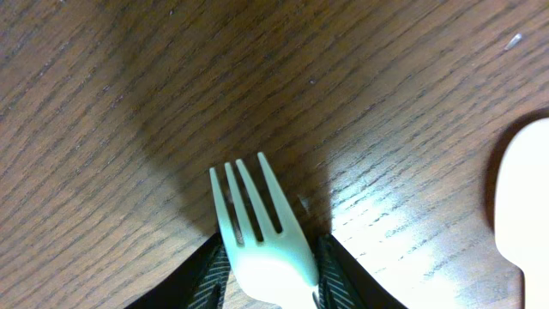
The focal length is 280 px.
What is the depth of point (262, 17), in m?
0.066
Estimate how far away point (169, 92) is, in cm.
7.4
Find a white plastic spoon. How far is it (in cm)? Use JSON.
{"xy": [521, 220], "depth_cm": 8.2}
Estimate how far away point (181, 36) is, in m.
0.068
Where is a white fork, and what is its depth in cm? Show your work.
Pixel: (273, 266)
Opposite edges: (226, 250), (299, 225)
Size in the image = √((299 - 226)² + (250 - 225)²) = 77 px
Real size ≈ 2.5 cm
Depth = focal length × real size / size in the image = 280 × 2.5 / 77 = 9.1 cm
